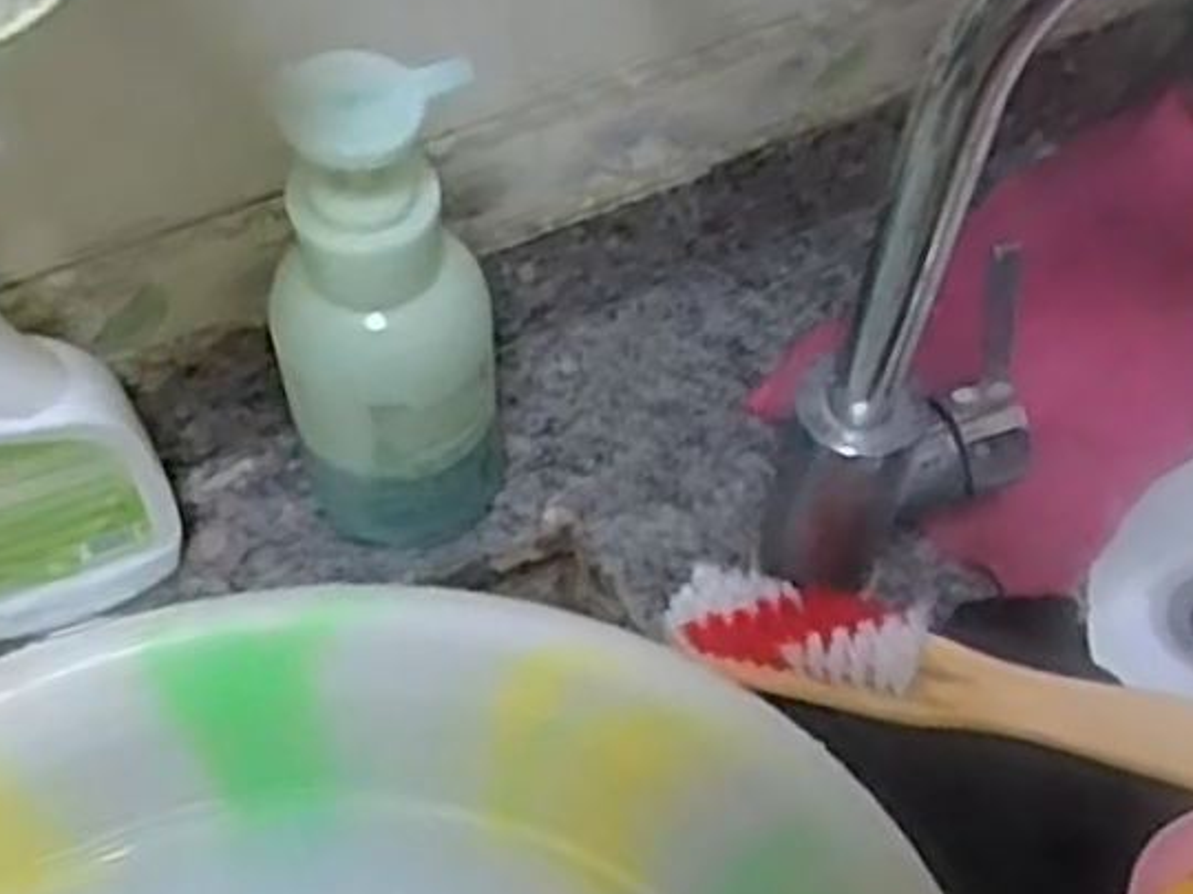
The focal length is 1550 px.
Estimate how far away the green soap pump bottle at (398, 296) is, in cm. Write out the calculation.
Opposite edges: (360, 48), (398, 548)
Physical size ~ 17.3 cm
Size in the image = sqrt((398 - 360)**2 + (548 - 48)**2) = 501 px
Depth = focal length * physical size / size in the image = 1550 * 17.3 / 501 = 53.5 cm
